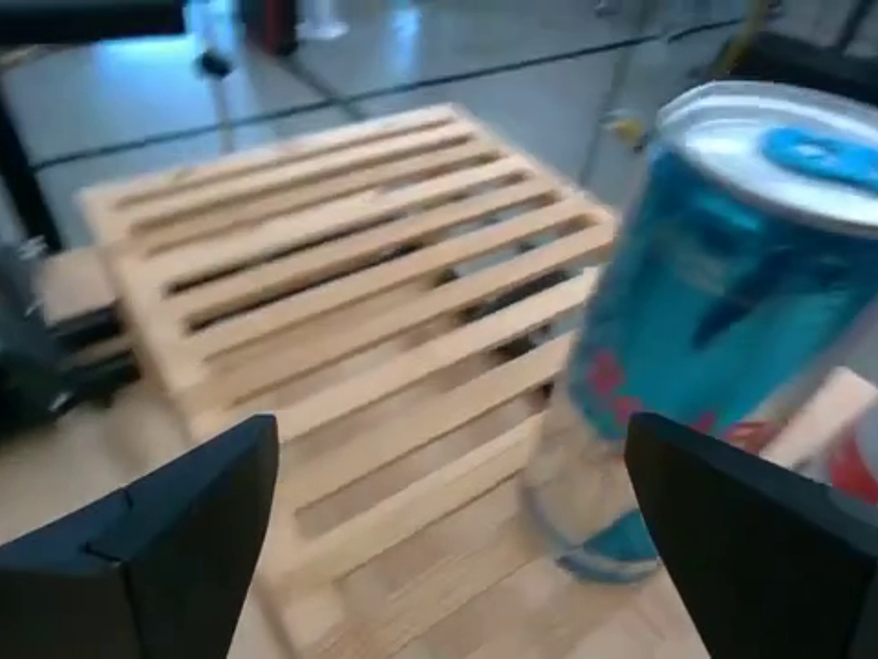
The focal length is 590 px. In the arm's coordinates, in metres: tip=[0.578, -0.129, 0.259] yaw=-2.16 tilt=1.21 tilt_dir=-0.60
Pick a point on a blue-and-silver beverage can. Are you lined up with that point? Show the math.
Blue-and-silver beverage can: at (800, 193)
Going straight down, the gripper lands at: (433, 635)
Gap right in the picture ≈ 0.053 m
Gap up in the picture ≈ 0.018 m
Picture right, in the arm's axes = (cos(yaw), sin(yaw)) = (cos(-2.16), sin(-2.16)) = (-0.556, -0.831)
Picture up, in the arm's axes = (-sin(yaw), cos(yaw)) = (0.831, -0.556)
Move = gap right · picture right + gap up · picture up = 0.053 · (-0.556, -0.831) + 0.018 · (0.831, -0.556) = (-0.015, -0.054) m
Target = tip + move = (0.578, -0.129) + (-0.015, -0.054) = (0.563, -0.183) m
Length of the move = √((-0.015)² + (-0.054)²) = 0.056 m
Lined up (within 0.02 m)? 0.056 ≥ 0.02, so no
